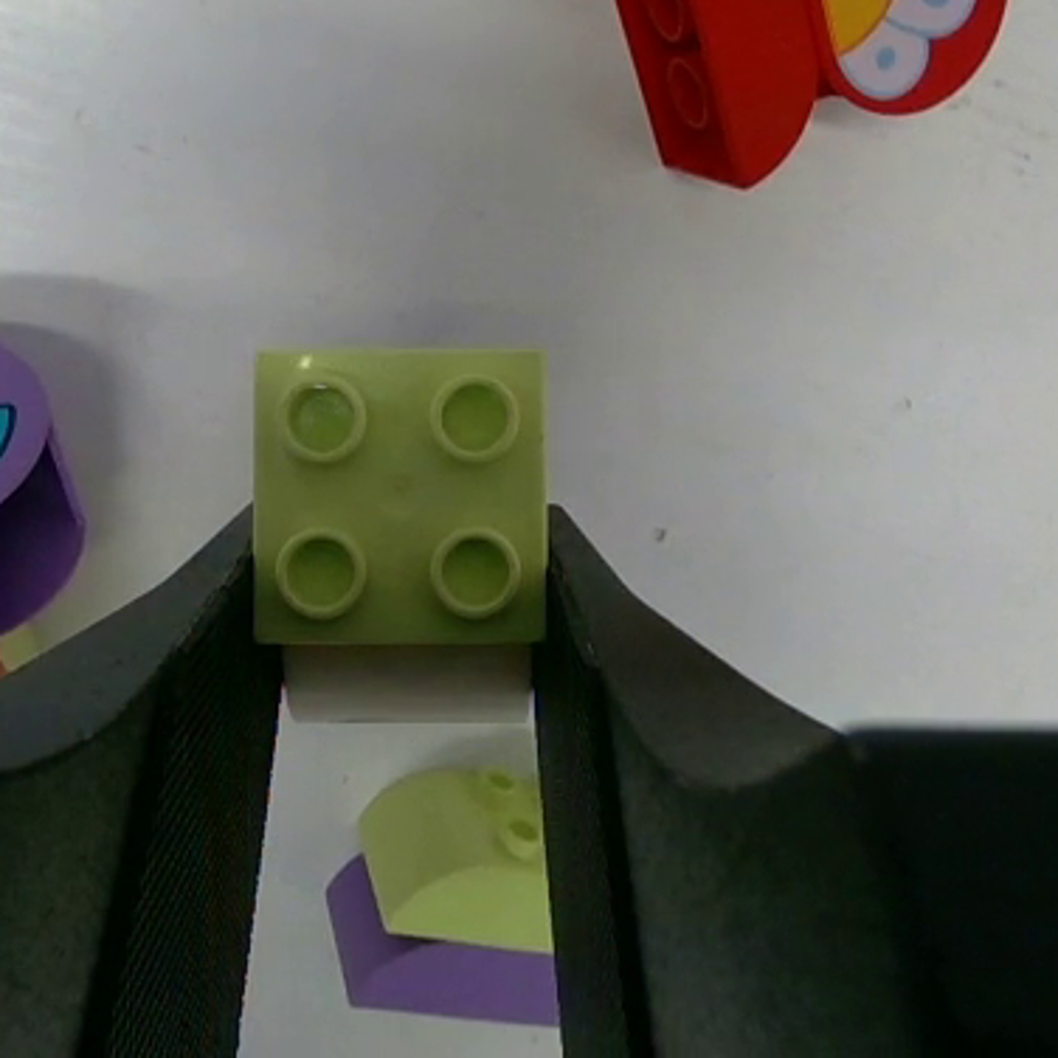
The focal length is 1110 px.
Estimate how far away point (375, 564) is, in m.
0.118
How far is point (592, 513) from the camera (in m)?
0.235
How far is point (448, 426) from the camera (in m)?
0.117
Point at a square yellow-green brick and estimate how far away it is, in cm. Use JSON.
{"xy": [398, 465], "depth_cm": 11.7}
